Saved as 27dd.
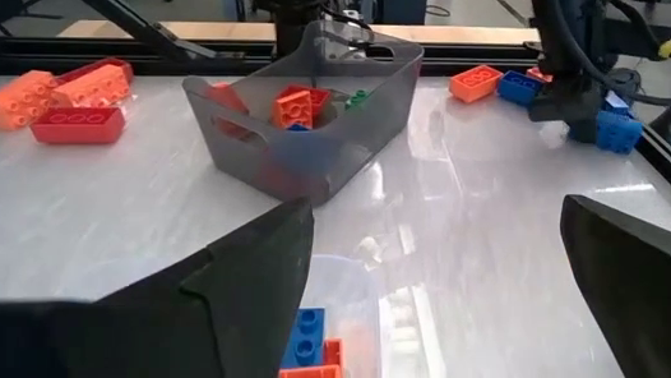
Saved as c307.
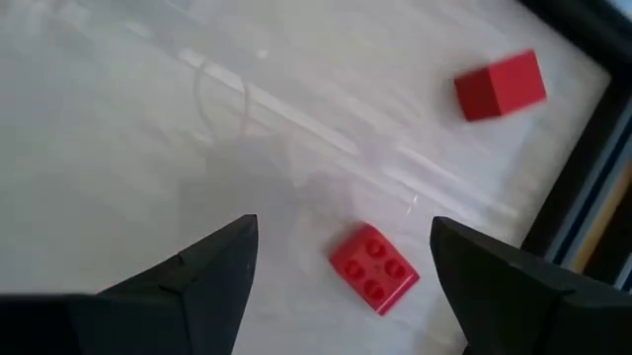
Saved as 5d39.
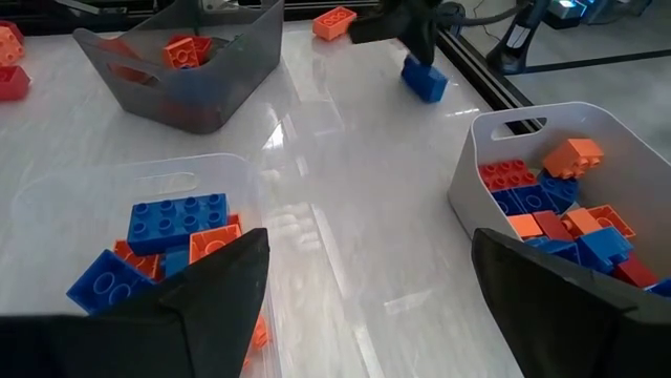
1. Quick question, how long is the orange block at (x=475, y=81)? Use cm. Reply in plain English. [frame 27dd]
I'd say 7.1 cm.
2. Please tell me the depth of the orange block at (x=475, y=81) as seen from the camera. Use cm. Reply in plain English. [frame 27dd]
It's roughly 50.0 cm from the lens.
